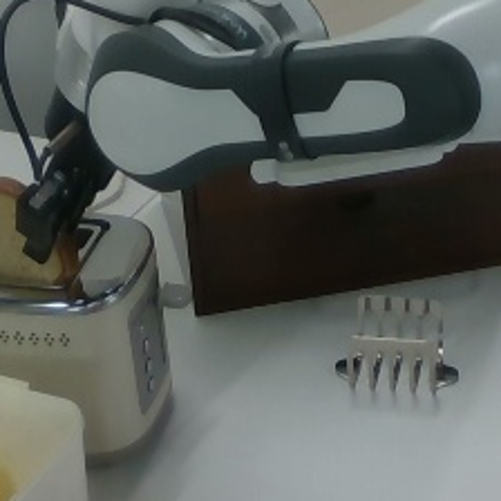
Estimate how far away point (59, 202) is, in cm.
105.4
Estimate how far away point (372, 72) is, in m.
0.720
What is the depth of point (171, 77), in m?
0.786
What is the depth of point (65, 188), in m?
1.016
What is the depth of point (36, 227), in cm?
102.4
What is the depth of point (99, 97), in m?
0.811
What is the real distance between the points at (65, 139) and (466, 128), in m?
0.362
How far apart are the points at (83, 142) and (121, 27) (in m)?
0.112
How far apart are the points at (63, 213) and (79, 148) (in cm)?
7.7
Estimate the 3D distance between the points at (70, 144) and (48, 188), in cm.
4.2
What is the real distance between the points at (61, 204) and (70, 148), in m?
0.073
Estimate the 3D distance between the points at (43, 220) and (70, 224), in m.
0.117
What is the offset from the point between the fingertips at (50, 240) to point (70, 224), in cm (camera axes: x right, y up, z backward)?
1.6, 1.3, -0.7
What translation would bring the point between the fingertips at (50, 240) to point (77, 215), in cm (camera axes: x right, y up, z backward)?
2.2, 2.0, 0.3
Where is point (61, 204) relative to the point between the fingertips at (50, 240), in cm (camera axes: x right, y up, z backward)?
1.6, 2.6, 6.5
